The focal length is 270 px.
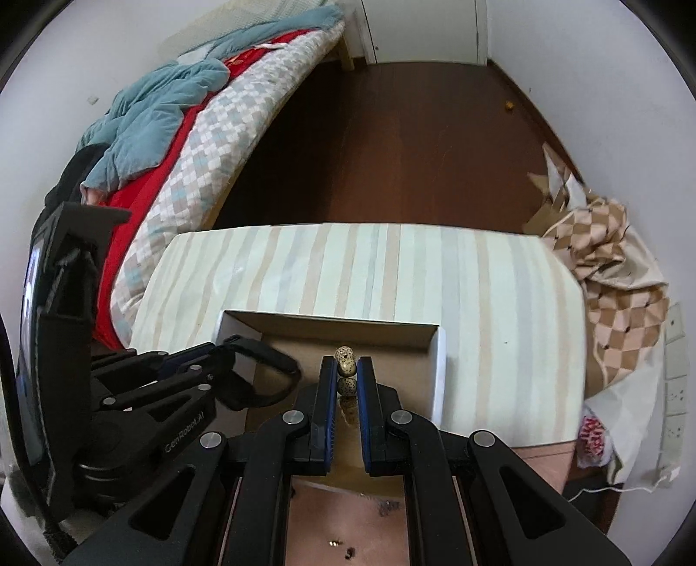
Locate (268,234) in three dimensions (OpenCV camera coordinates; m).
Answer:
(-0.099, -0.078, 0.325)

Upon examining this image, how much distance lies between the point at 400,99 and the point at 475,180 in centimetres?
73.9

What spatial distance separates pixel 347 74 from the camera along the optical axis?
1.430 meters

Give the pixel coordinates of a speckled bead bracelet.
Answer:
[347,368]

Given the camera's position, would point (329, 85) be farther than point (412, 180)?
Yes

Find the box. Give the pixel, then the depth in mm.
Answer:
(440,370), 158 mm

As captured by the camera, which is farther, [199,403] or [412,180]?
[412,180]

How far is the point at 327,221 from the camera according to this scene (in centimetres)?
87.6

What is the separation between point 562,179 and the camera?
48.8 cm

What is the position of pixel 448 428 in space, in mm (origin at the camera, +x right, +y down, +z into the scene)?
(88, 114, 199)

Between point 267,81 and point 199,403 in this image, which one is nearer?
point 199,403

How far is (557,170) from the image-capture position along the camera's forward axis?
19.41 inches

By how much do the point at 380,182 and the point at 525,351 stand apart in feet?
2.743

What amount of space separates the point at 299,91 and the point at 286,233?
5.701ft

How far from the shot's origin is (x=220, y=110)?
509 millimetres

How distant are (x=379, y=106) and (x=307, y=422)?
4.876 feet

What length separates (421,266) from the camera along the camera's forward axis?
0.263m

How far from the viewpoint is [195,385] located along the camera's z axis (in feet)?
0.410

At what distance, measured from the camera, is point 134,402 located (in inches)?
3.48

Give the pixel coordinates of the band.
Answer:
(270, 362)
